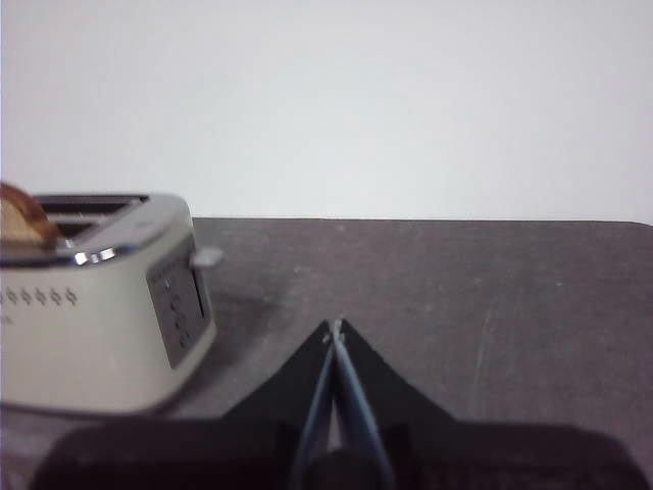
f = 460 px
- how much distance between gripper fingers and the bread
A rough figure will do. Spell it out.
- Fourteen inches
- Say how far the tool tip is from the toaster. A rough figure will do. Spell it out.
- Twelve inches
